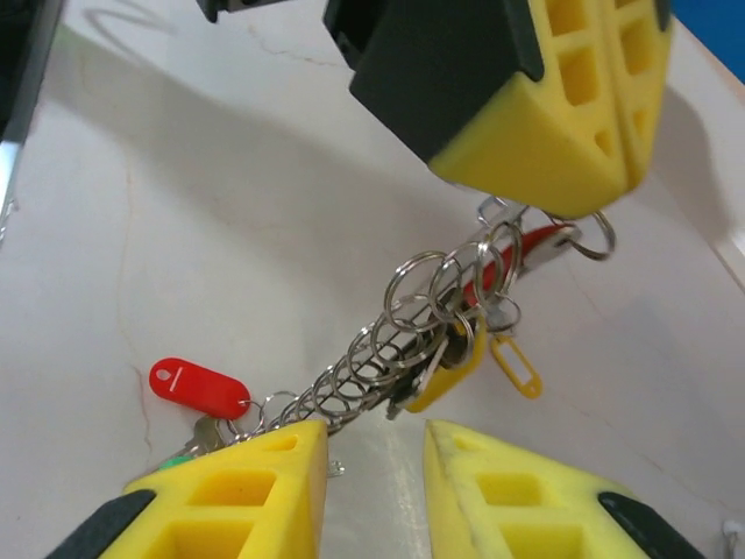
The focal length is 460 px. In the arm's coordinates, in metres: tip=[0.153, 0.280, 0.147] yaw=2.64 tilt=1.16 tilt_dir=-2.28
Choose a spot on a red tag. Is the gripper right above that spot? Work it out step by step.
Red tag: at (198, 387)
Where the gripper would land: (238, 534)
Error right in the image ≈ -0.030 m
Error up in the image ≈ 0.057 m
Image right, in the arm's axes = (cos(yaw), sin(yaw)) = (cos(2.64), sin(2.64)) = (-0.877, 0.481)
Image up, in the arm's axes = (-sin(yaw), cos(yaw)) = (-0.481, -0.877)
Move = error right × image right + error up × image up = -0.030 × (-0.877, 0.481) + 0.057 × (-0.481, -0.877) = (-0.001, -0.064) m
New position = tip + move = (0.153, 0.280) + (-0.001, -0.064) = (0.152, 0.216) m
Length of the move = √((-0.001)² + (-0.064)²) = 0.064 m
Lined up (within 0.02 m)? 0.064 ≥ 0.02, so no
